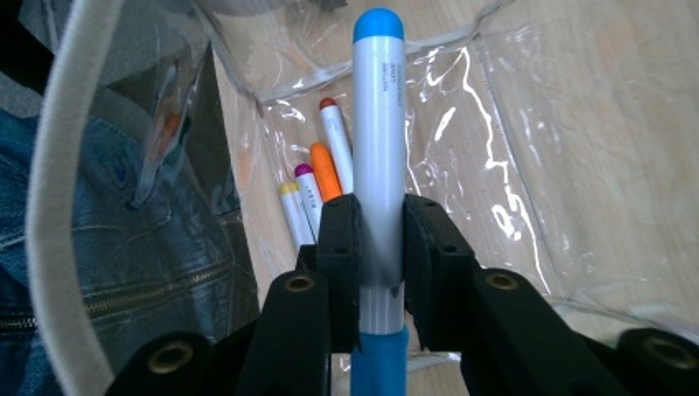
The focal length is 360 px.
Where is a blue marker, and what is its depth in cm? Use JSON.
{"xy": [371, 104], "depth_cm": 10.1}
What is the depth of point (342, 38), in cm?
30.4
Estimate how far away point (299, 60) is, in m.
0.300
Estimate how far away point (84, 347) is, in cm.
9.3
